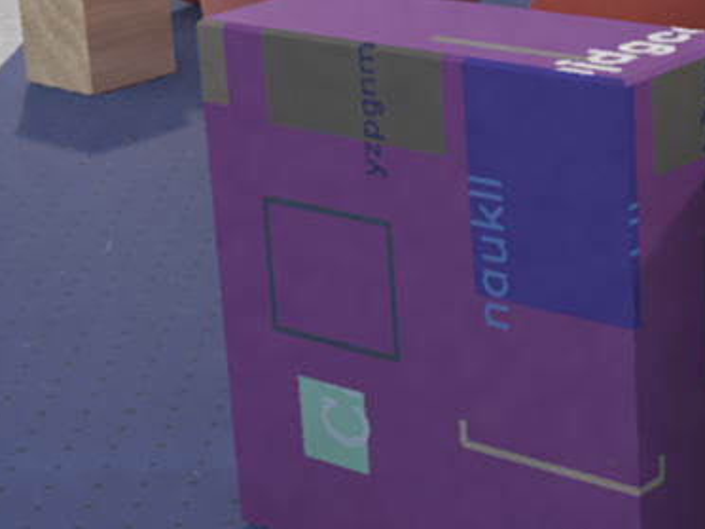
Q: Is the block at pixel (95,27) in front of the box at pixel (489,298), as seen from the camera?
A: No
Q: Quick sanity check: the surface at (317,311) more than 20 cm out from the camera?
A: Yes
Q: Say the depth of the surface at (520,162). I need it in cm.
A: ~30.2 cm
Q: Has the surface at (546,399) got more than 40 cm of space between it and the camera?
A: No
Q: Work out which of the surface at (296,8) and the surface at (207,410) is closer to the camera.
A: The surface at (296,8)
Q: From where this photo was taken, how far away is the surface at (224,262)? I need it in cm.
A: ~34.8 cm
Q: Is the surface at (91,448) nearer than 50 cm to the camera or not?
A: Yes
